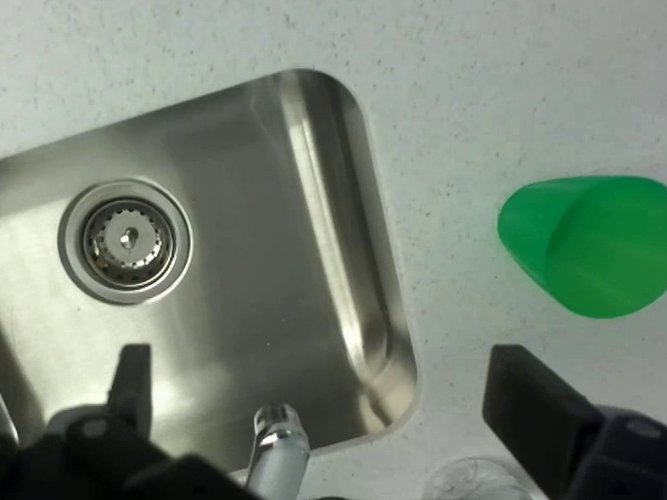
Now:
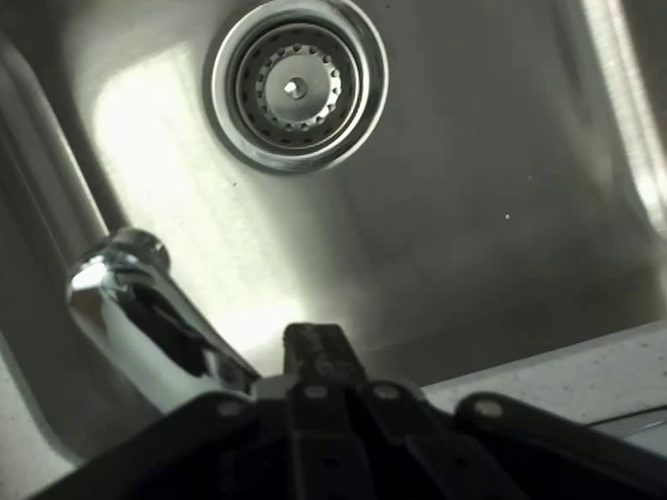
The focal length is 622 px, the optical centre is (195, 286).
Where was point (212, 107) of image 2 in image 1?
[65, 250]
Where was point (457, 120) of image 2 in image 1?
[238, 280]
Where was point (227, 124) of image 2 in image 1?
[76, 263]
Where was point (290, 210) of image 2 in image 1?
[121, 330]
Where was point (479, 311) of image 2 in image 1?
[249, 410]
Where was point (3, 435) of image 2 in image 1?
out of view
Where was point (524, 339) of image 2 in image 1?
hidden
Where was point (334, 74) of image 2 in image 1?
[157, 231]
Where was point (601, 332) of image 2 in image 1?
hidden
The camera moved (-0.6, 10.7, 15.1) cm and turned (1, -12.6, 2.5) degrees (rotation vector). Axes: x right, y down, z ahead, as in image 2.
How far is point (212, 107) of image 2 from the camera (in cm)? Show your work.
Same point in image 1: (65, 250)
Lens distortion: small
Without the rotation = (65, 250) rotated by (-1, 12.6, -2.5) degrees = (202, 264)
Parallax in y = 264 − 107 = 157 px
Pixels from centre = 264 − 286 = -22 px
Depth = (focal length × move down − pixels from centre × move ahead) ÷ parallax = (622 × 10.7 − (-22) × 15.1) ÷ 157 = (6655.4 − (-332.2)) ÷ 157 = 6987.6 ÷ 157 = 44.5 cm
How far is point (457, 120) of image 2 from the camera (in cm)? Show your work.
Same point in image 1: (238, 280)
Lens distortion: small
Without the rotation = (238, 280) rotated by (-1, 12.6, -2.5) degrees = (380, 286)
Parallax in y = 286 − 120 = 166 px
Pixels from centre = 286 − 286 = 0 px
Depth = (focal length × move down − pixels from centre × move ahead) ÷ parallax = (622 × 10.7 − 0 × 15.1) ÷ 166 = (6655.4 − 0) ÷ 166 = 6655.4 ÷ 166 = 40.1 cm
